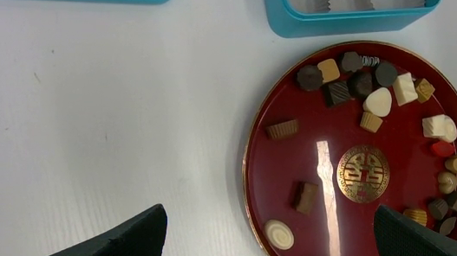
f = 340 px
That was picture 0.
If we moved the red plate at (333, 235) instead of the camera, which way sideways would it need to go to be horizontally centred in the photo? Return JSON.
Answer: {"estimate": "left"}
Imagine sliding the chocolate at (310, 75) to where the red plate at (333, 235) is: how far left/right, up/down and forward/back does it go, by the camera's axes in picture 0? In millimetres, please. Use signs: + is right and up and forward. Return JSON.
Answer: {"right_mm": 30, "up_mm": -178, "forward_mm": 33}
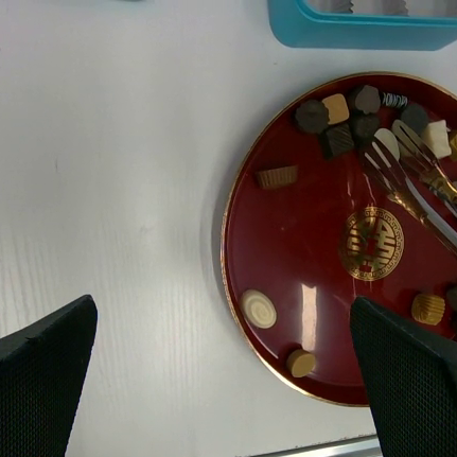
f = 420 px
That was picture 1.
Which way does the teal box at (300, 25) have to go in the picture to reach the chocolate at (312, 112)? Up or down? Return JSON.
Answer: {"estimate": "down"}
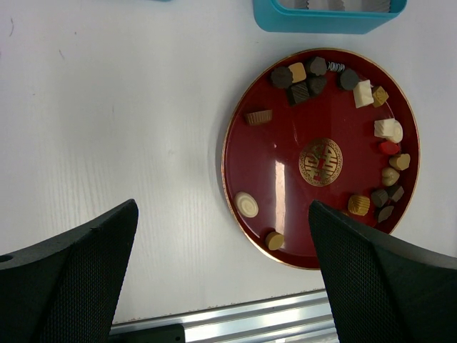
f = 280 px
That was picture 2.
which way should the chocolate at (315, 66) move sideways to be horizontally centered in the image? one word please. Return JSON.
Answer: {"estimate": "left"}
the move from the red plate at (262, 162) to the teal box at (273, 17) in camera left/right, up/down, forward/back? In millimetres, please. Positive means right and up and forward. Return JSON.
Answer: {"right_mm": 8, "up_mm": 170, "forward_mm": -50}
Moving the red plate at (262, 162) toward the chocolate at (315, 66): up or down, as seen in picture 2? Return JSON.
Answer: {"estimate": "up"}
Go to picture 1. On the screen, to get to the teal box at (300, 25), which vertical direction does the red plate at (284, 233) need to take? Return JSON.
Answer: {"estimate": "up"}
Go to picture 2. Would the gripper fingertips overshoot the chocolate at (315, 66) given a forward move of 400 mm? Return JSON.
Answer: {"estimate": true}
